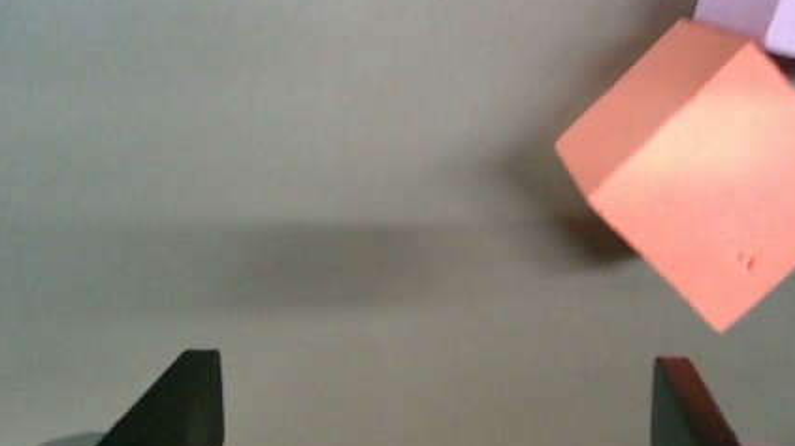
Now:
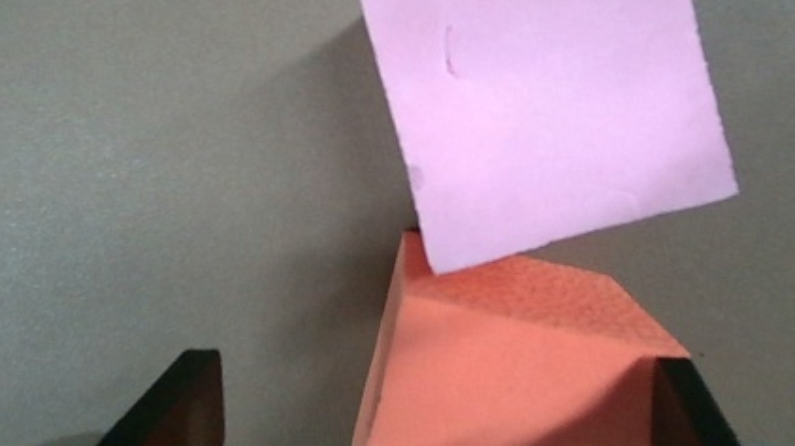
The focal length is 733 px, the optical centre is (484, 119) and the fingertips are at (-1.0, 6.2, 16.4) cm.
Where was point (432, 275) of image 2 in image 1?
[762, 46]
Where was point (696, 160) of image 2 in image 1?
out of view
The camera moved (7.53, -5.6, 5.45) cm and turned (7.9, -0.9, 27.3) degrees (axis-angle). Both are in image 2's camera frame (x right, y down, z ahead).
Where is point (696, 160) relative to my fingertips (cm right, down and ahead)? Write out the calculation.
Match in image 1: out of view, so can't triangulate
Estimated depth ≈ 14.4 cm
Right of the camera = (x - centre x) × depth / focal length = (696 - 484) × 14.4 / 733 = 4.2 cm
Down from the camera = (y - centre y) × depth / focal length = (160 - 119) × 14.4 / 733 = 0.8 cm
From the fingertips = (right, down, depth) - fingertips = (4.2, 0.8, 14.4) - (-1.0, 6.2, 16.4) = (5.2, -5.4, -2.0) cm
Between the fingers? no
